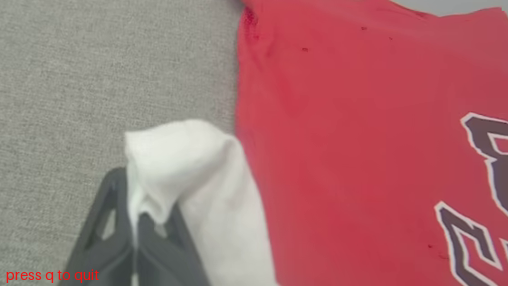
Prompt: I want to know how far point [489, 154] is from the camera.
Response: From where the picture was taken, point [489, 154] is about 27.2 cm away.

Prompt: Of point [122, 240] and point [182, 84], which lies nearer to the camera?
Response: Looking at point [122, 240] and point [182, 84], the camera sits closer to point [122, 240].

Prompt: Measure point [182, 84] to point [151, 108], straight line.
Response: A string stretched from point [182, 84] to point [151, 108] would measure 2.8 cm.

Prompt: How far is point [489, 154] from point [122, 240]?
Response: A straight line from point [489, 154] to point [122, 240] would be 24.7 cm long.

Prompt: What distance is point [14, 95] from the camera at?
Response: Relative to the camera, point [14, 95] sits at a depth of 19.4 cm.

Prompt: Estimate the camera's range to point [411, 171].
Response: Point [411, 171] is at a depth of 24.1 cm.

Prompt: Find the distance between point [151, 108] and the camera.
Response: Point [151, 108] is at a depth of 21.5 cm.

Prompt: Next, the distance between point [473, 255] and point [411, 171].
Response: Straight-line distance, point [473, 255] to point [411, 171]: 4.7 cm.

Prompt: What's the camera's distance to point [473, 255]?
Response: By my estimate, point [473, 255] is 21.5 cm from the camera.

